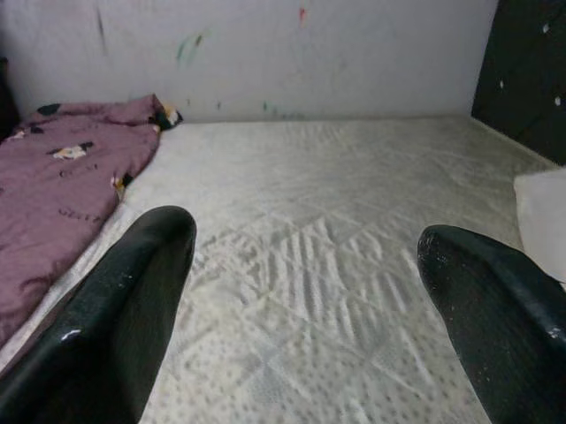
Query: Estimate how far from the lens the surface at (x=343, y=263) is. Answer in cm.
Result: Roughly 68.2 centimeters.
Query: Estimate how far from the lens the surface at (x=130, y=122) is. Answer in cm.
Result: Roughly 128.3 centimeters.
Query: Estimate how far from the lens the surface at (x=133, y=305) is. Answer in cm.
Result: Roughly 6.5 centimeters.
